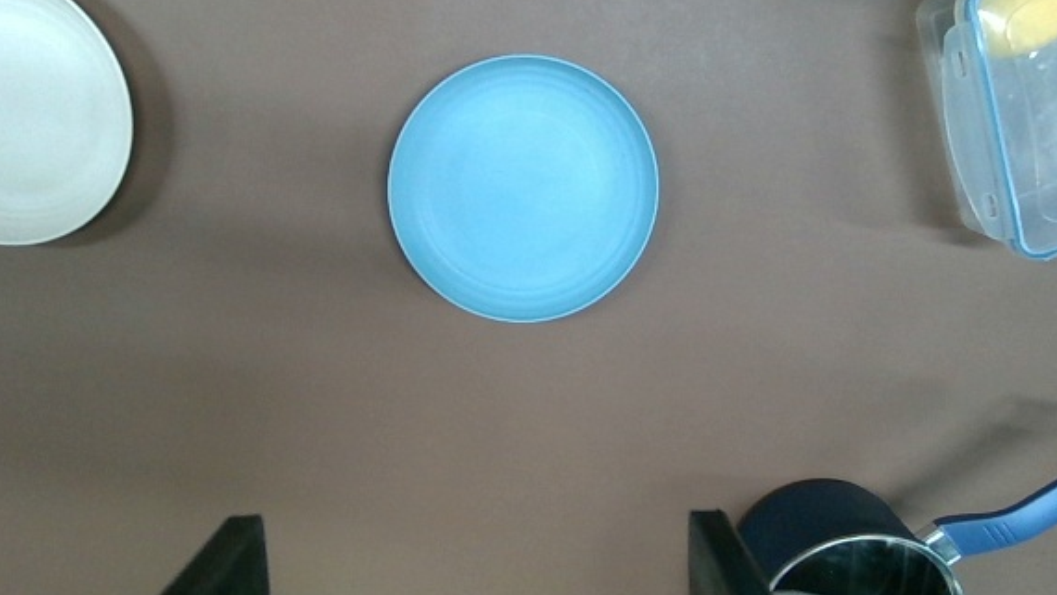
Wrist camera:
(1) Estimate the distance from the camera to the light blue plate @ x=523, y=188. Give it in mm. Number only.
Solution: 550
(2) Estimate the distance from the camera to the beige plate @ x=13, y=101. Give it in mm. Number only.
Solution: 506
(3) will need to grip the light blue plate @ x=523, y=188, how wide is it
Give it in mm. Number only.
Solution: 205
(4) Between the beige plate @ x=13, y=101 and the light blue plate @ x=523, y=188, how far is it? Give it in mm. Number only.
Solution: 370
